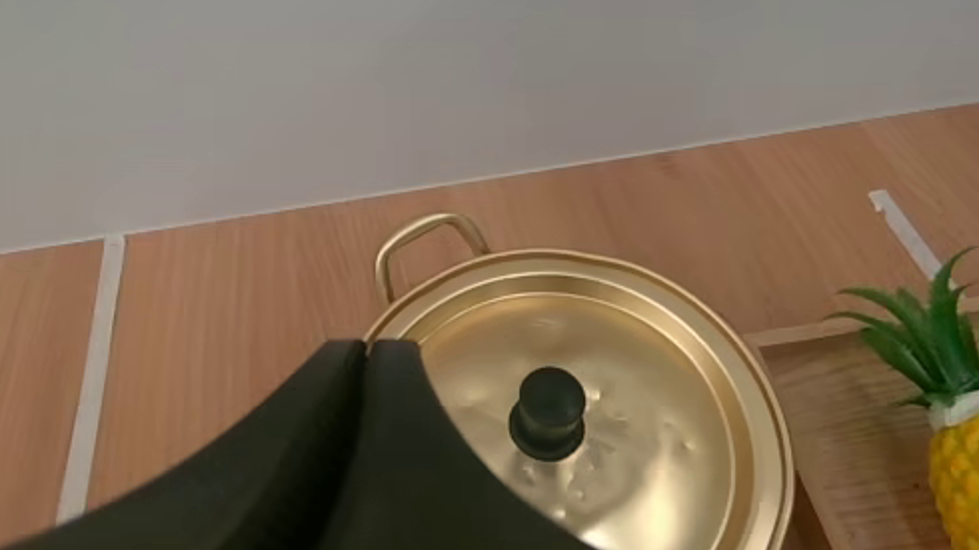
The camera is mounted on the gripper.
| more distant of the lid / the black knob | The lid |
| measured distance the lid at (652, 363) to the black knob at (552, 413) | 6 cm |
